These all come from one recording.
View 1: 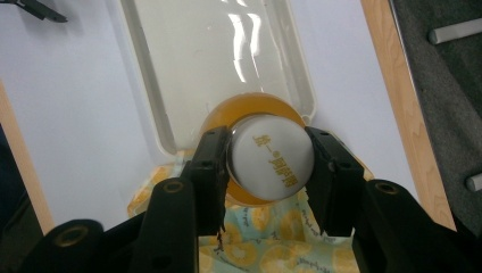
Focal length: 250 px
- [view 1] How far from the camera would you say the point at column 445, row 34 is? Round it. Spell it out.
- One hundred fifteen centimetres.
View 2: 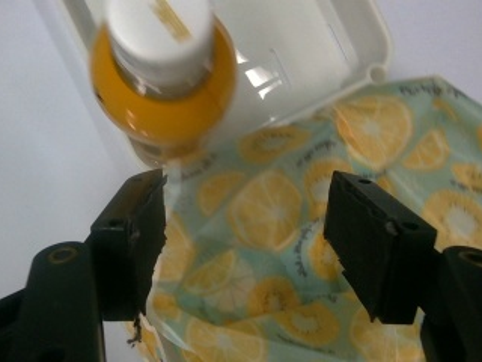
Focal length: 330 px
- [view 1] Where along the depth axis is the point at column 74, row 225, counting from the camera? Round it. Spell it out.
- Six centimetres.
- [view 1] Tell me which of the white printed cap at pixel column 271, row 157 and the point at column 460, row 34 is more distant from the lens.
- The point at column 460, row 34.
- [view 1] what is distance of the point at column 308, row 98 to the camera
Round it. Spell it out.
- Thirty-three centimetres.
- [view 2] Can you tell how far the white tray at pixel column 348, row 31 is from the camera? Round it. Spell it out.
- Twenty-seven centimetres.
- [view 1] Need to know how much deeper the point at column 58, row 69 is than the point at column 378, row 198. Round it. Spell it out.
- Twenty-three centimetres.
